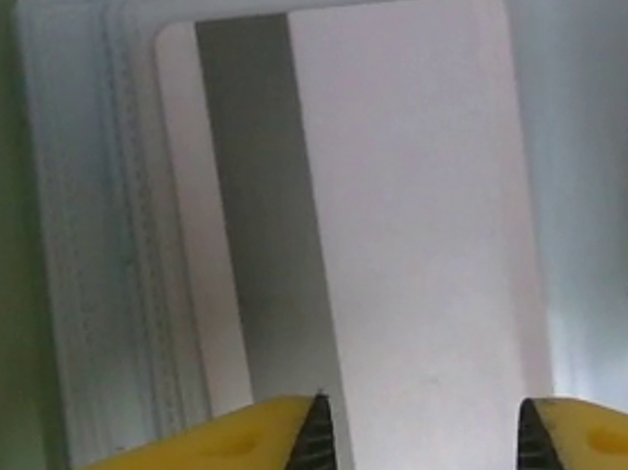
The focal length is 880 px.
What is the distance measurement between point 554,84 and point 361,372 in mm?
59

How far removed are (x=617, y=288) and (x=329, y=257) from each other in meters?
0.060

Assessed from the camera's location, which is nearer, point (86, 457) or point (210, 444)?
point (210, 444)

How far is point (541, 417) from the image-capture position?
0.085m

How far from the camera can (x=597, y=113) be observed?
15.1 cm

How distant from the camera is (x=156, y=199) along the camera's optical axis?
0.114 metres

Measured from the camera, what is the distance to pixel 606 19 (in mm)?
153

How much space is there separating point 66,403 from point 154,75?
43 millimetres

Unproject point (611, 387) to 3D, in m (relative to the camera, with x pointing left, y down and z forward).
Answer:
(-0.053, 0.027, 0.156)

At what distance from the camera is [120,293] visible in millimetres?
115

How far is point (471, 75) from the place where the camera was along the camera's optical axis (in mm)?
135

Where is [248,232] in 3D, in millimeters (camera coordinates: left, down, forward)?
(8, -1, 120)

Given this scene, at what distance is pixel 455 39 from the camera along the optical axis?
13.4cm

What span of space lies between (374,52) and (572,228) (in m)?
0.048

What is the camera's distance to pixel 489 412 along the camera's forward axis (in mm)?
142

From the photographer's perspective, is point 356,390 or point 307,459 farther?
point 356,390

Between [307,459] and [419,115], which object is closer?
[307,459]

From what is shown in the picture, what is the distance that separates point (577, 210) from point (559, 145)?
0.039ft

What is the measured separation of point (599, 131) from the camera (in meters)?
0.151

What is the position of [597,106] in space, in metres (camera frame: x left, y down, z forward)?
(-0.051, -0.023, 0.151)

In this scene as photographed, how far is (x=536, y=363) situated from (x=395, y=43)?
0.191 ft
